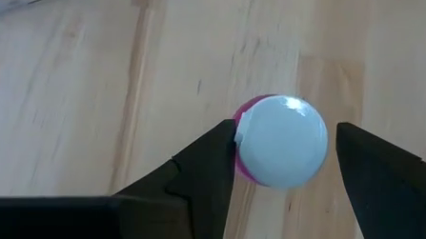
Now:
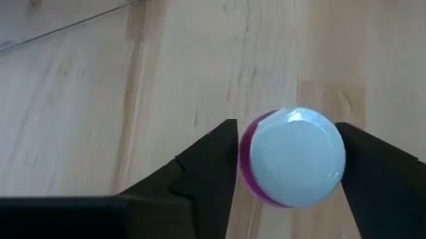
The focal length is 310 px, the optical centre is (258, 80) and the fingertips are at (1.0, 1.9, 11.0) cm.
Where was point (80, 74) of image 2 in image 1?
[86, 38]
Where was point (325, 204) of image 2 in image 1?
[316, 178]
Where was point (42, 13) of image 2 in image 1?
out of view
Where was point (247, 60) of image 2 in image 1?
[251, 31]
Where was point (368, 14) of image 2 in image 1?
out of view
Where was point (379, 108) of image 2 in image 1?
[378, 84]
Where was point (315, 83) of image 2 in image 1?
[316, 58]
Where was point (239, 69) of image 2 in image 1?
[243, 40]
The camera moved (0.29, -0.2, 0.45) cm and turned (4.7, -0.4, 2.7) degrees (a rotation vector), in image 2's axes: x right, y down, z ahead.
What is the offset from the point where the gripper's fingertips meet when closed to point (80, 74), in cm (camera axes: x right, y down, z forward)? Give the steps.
Same point in image 1: (86, 38)
Lens distortion: small
With the camera's turn undone = (86, 38) rotated by (-4.7, 0.4, -2.7) degrees = (89, 72)
Parallax in x = 89 - 80 = 9 px, too small to triangulate
Depth ≈ 18.6 cm
Right of the camera = (x - centre x) · depth / focal length = (80 - 258) · 18.6 / 310 = -10.7 cm
Down from the camera = (y - centre y) · depth / focal length = (74 - 80) · 18.6 / 310 = -0.4 cm
Offset = (right, down, depth) - fingertips = (-10.7, -0.4, 18.6) - (1.0, 1.9, 11.0) = (-11.7, -2.3, 7.6) cm
Would closing now pinch that exact spot? no
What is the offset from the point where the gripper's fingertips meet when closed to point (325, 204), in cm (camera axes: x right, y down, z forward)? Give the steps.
Same point in image 1: (316, 178)
Lens distortion: small
With the camera's turn undone = (316, 178) rotated by (-4.7, 0.4, -2.7) degrees = (325, 204)
Parallax in x = 325 - 325 = 0 px, too small to triangulate
Depth ≈ 17.5 cm
Right of the camera = (x - centre x) · depth / focal length = (325 - 258) · 17.5 / 310 = 3.8 cm
Down from the camera = (y - centre y) · depth / focal length = (204 - 80) · 17.5 / 310 = 7.0 cm
Offset = (right, down, depth) - fingertips = (3.8, 7.0, 17.5) - (1.0, 1.9, 11.0) = (2.8, 5.1, 6.5) cm
Would closing now pinch that exact spot? no
